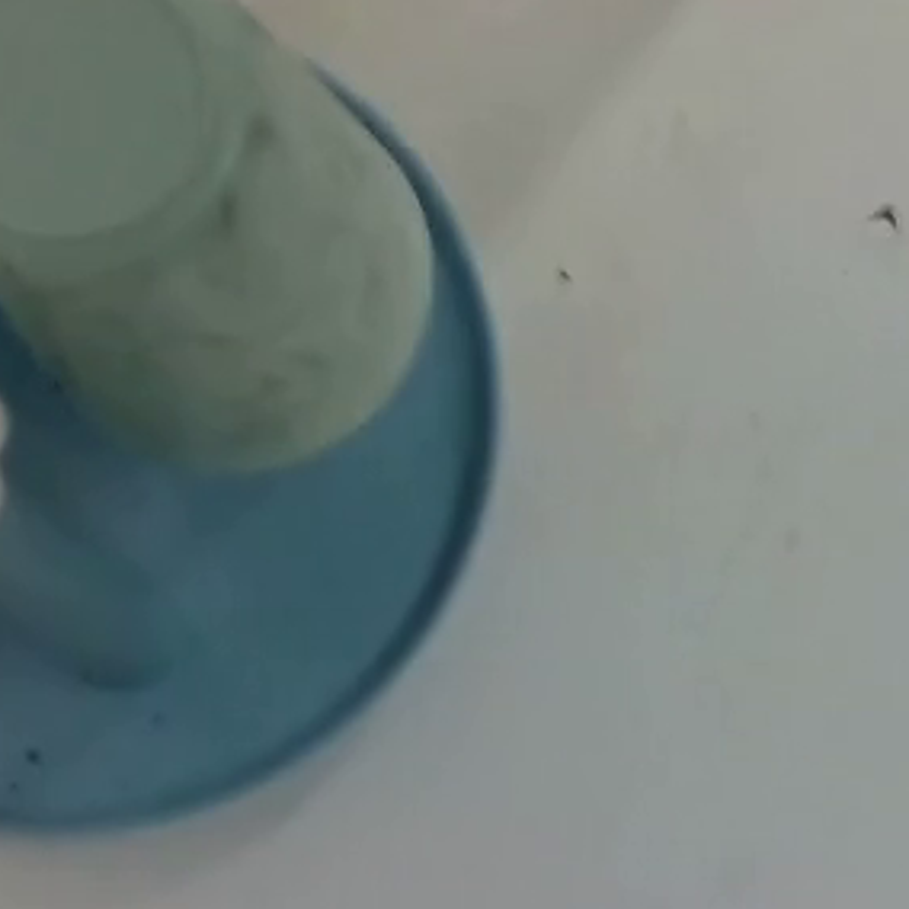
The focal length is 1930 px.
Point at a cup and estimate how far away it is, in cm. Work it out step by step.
Position in the image: (203, 241)
Edge pixels: (21, 331), (313, 71)
Size in pixels = √((313 - 21)² + (331 - 71)²) = 391 px
True size ≈ 6.3 cm
Depth = focal length × true size / size in pixels = 1930 × 6.3 / 391 = 31.1 cm
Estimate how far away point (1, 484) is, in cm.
31.2
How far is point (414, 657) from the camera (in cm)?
42.1
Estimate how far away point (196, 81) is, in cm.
28.9
